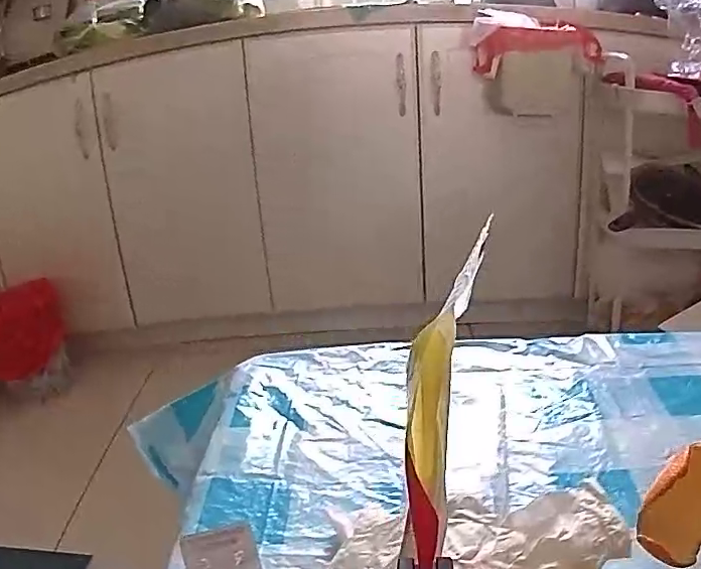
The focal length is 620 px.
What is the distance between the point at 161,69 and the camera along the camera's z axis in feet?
4.319

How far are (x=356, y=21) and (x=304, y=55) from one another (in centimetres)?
13.3

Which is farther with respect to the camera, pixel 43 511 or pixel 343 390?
pixel 43 511

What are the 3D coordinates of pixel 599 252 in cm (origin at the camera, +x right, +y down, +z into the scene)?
(52.9, -8.5, 126.2)

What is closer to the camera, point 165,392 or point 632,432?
point 632,432

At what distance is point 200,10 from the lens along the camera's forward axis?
1288 millimetres

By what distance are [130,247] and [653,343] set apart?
1.263m

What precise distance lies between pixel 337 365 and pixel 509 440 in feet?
0.550

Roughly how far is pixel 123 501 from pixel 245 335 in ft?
1.984

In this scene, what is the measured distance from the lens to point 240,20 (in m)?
1.278

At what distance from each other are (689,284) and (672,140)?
340mm

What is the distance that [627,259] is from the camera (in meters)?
1.185

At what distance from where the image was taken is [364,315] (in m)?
1.524

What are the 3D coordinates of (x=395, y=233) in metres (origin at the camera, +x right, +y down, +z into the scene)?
(0.102, -0.121, 1.445)

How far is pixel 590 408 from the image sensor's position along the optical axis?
43.8 centimetres

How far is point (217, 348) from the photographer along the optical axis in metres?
1.539

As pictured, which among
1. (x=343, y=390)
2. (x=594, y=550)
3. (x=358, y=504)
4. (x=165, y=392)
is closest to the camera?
(x=594, y=550)

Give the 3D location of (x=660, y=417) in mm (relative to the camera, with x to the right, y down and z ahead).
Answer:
(234, 93, 420)

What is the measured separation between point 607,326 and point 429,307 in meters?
0.437

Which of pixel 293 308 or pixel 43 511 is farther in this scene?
pixel 293 308

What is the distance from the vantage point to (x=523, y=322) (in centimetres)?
149.0

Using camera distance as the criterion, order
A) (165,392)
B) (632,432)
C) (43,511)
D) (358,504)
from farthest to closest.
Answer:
1. (165,392)
2. (43,511)
3. (632,432)
4. (358,504)

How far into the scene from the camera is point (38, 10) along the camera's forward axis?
1.588 meters
